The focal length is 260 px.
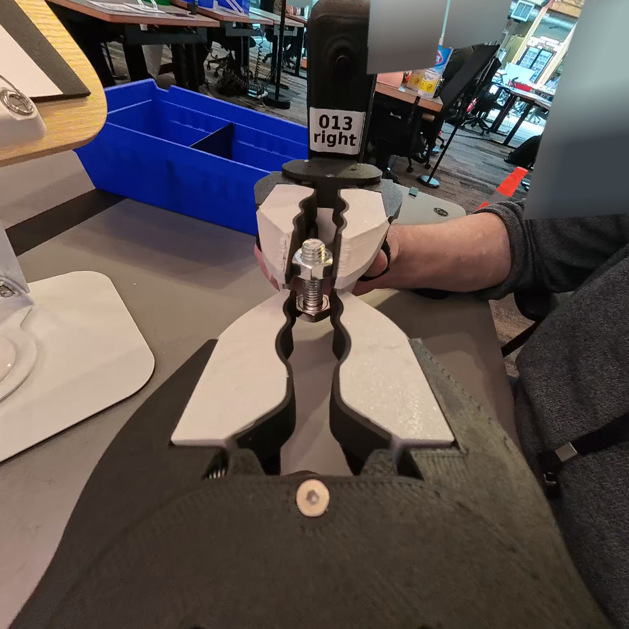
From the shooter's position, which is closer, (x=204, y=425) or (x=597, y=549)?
(x=204, y=425)

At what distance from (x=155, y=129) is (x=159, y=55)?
10.366ft

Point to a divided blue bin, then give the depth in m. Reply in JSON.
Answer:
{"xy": [163, 170], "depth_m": 0.338}

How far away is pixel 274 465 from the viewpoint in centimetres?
21.0

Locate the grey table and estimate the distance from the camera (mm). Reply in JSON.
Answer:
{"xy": [204, 245], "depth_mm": 360}

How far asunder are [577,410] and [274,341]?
0.890 ft

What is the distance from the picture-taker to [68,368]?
0.222 m

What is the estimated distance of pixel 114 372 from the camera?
227 millimetres

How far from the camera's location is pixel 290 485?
51 mm

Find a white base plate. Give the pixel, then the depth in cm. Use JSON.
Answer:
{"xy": [68, 340], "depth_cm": 23.6}

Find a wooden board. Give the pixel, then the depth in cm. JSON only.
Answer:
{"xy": [68, 112], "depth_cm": 16.8}

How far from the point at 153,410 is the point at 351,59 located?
0.683ft

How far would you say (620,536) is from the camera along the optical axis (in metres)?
0.173

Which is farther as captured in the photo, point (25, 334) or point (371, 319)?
point (25, 334)

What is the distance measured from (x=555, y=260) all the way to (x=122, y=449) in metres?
0.440

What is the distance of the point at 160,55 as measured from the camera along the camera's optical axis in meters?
2.502

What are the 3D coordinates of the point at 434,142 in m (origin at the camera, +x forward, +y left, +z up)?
(1.830, -0.833, 1.194)

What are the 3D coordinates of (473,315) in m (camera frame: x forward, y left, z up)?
(0.382, -0.230, -0.002)

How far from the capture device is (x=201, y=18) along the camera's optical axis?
2052mm

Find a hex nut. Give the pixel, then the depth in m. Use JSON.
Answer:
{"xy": [312, 267], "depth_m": 0.107}

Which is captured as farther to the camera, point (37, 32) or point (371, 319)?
point (37, 32)

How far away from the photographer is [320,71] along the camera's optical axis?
164 millimetres
